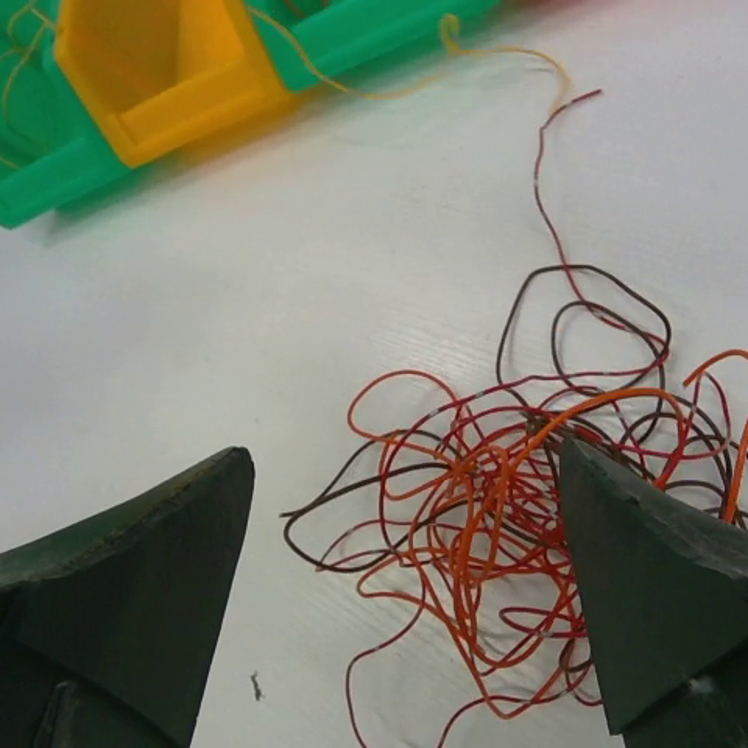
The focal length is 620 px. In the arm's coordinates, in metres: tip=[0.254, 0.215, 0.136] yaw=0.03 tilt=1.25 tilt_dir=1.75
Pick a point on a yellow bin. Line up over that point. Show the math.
Yellow bin: pixel (164, 74)
Where the gripper would land: (530, 510)
Offset right in the image ~ -0.220 m
Offset up in the image ~ 0.299 m
Image right, in the arm's axes = (cos(yaw), sin(yaw)) = (cos(0.03), sin(0.03)) = (1.000, 0.030)
Image up, in the arm's axes = (-sin(yaw), cos(yaw)) = (-0.030, 1.000)
Move = offset right * image right + offset up * image up = -0.220 * (1.000, 0.030) + 0.299 * (-0.030, 1.000) = (-0.229, 0.292) m
Goal = tip + move = (0.254, 0.215) + (-0.229, 0.292) = (0.025, 0.507) m
Length of the move = sqrt((-0.229)**2 + 0.292**2) = 0.371 m
Lined up already (within 0.02 m)? 0.371 >= 0.02, so no
